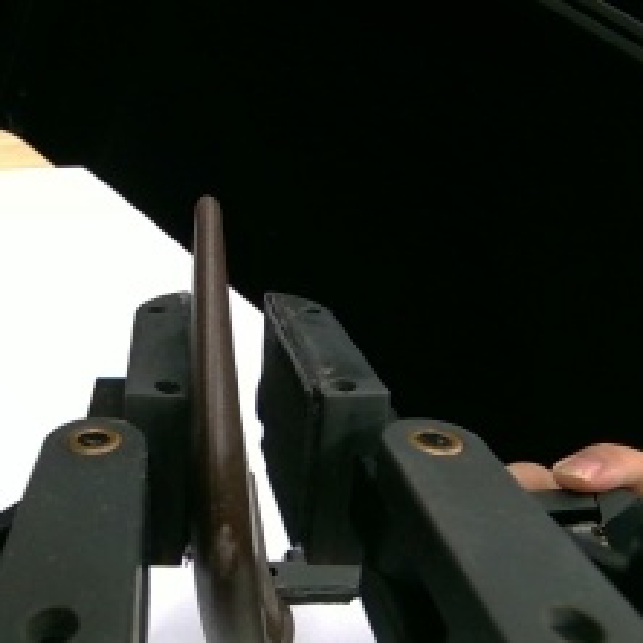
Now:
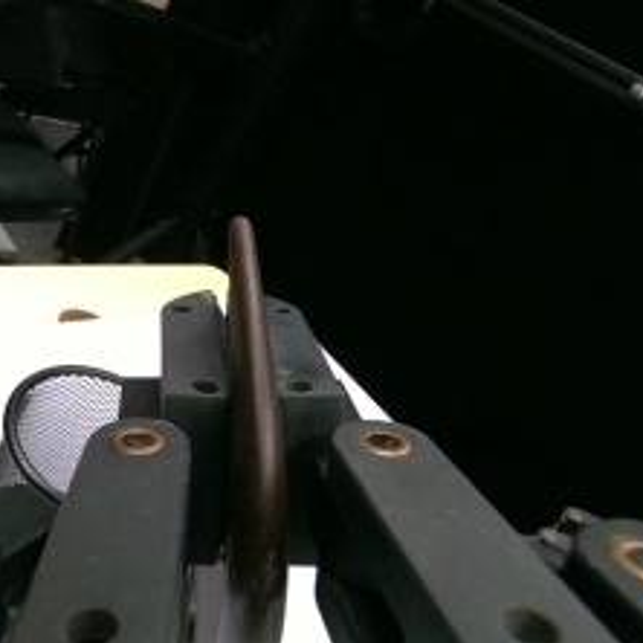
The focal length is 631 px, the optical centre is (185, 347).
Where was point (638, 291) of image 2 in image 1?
[440, 126]
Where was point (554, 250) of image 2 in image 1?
[364, 94]
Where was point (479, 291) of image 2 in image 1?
[299, 145]
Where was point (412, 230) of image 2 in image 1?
[229, 88]
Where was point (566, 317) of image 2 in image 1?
[380, 160]
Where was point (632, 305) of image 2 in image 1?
[436, 141]
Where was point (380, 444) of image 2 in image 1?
on the gripper
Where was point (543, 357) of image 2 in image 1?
[363, 204]
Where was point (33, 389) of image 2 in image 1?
out of view
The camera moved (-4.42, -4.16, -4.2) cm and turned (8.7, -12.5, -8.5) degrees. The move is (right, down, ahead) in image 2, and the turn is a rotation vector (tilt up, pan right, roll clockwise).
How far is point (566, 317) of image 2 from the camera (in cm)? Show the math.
In image 1: (380, 160)
Lens distortion: small
Corrected for the turn = (380, 160) rotated by (-8.7, 12.5, 8.5) degrees = (556, 290)
Parallax in y = 290 − 317 = -27 px
Pixels from centre = 290 − 347 = -57 px
Depth = (focal length × move down − pixels from centre × move ahead) / parallax = (631 × (-4.16) − (-57) × (-4.2)) / (-27) = (-2624.96 − 239.4) / (-27) = -2864.36 / (-27) = 106.1 cm
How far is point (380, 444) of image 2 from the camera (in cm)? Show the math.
In image 1: it moves with the camera, so can't triangulate
Estimated depth ≈ 7.8 cm
